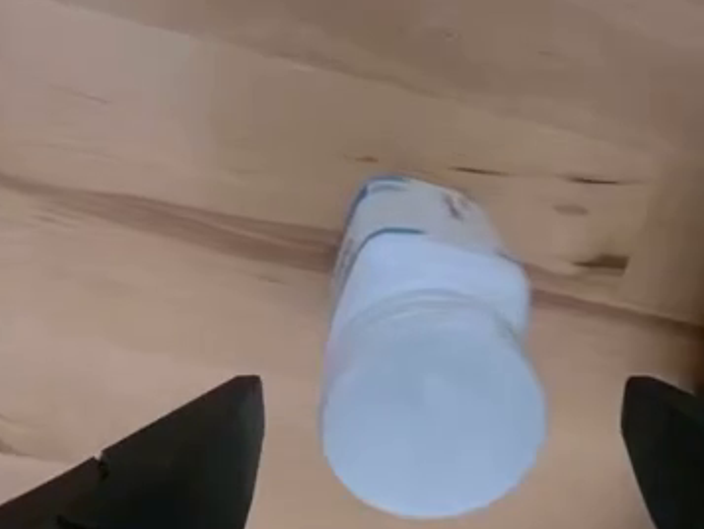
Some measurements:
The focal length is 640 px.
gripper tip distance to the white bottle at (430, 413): 0.005 meters
